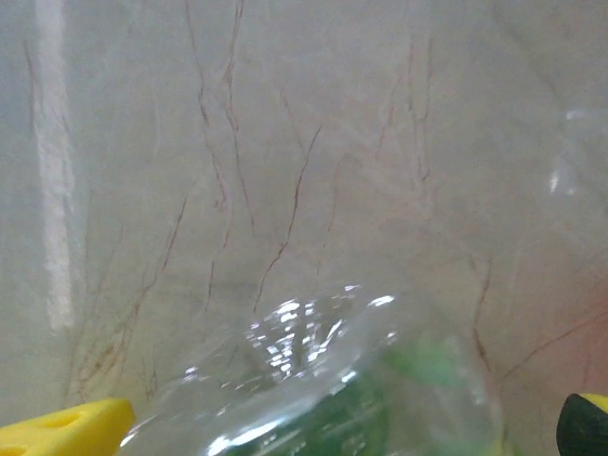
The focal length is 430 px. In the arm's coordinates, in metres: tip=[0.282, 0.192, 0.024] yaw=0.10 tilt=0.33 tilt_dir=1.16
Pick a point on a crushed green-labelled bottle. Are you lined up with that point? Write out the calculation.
Crushed green-labelled bottle: at (336, 433)
Going straight down, the gripper lands at: (342, 402)
Offset right in the image ≈ -0.002 m
Offset up in the image ≈ -0.007 m
Image right, in the arm's axes = (cos(yaw), sin(yaw)) = (cos(0.10), sin(0.10)) = (0.995, 0.100)
Image up, in the arm's axes = (-sin(yaw), cos(yaw)) = (-0.100, 0.995)
Move = offset right * image right + offset up * image up = -0.002 * (0.995, 0.100) + (-0.007) * (-0.100, 0.995) = (-0.001, -0.007) m
Goal = tip + move = (0.282, 0.192) + (-0.001, -0.007) = (0.281, 0.185) m
Length of the move = sqrt((-0.001)^2 + (-0.007)^2) = 0.007 m
Lined up (within 0.02 m)? 0.007 < 0.02, so yes
